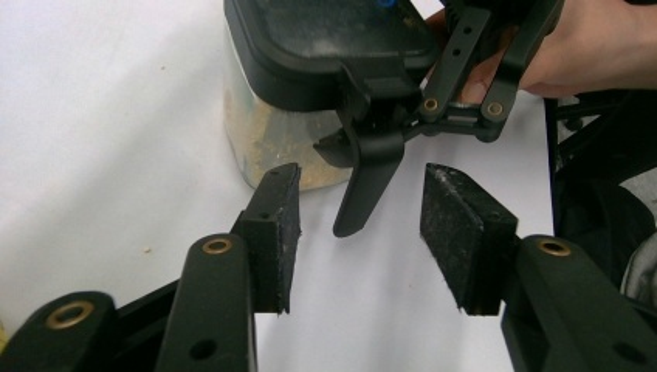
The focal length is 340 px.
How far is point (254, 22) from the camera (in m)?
0.11
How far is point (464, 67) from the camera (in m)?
0.14
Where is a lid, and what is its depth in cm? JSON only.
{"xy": [299, 37], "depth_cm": 11.2}
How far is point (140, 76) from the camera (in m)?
0.19
